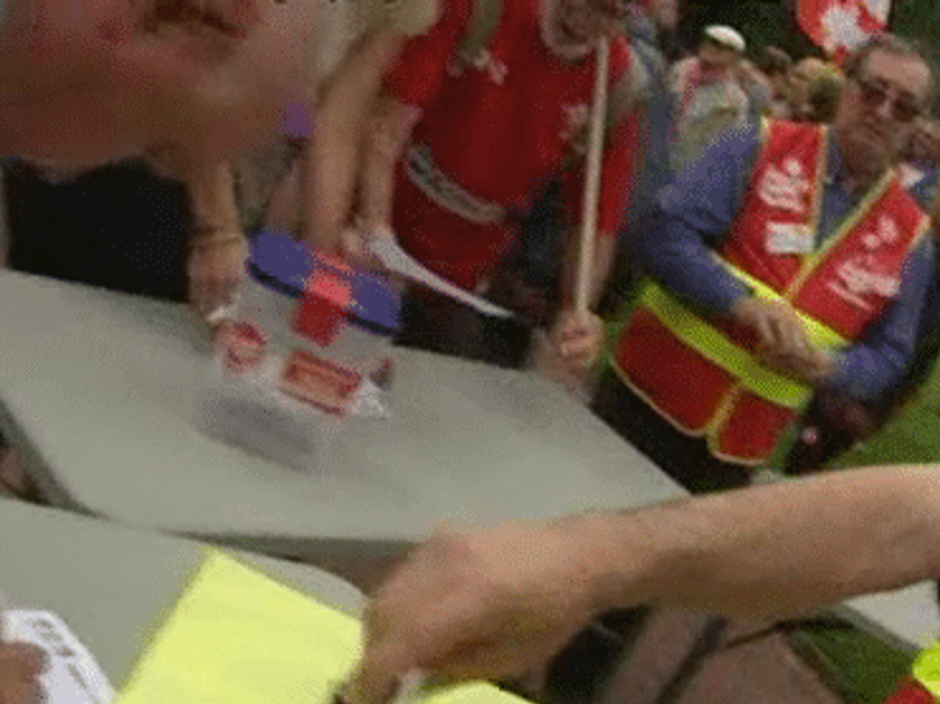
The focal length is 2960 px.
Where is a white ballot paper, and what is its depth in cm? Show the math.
Location: (429, 277)
Opposite edges: (368, 244), (508, 317)
Span in pixels = √((508 - 368)² + (317 - 244)²) = 158 px
Physical span ≈ 24.2 cm
Depth = focal length · physical span / span in pixels = 2960 · 24.2 / 158 = 453.4 cm
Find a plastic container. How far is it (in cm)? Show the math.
Location: (297, 353)
Opposite edges: (249, 449), (340, 259)
Span in pixels = √((340 - 249)² + (449 - 259)²) = 211 px
Physical span ≈ 28.5 cm
Depth = focal length · physical span / span in pixels = 2960 · 28.5 / 211 = 399.8 cm
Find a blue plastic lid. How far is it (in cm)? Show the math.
Location: (300, 267)
Opposite edges: (249, 246), (399, 315)
Span in pixels = √((399 - 249)² + (315 - 246)²) = 165 px
Physical span ≈ 22.1 cm
Depth = focal length · physical span / span in pixels = 2960 · 22.1 / 165 = 396.5 cm
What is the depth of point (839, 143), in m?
5.731
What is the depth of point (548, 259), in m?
5.399
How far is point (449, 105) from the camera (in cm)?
477.8
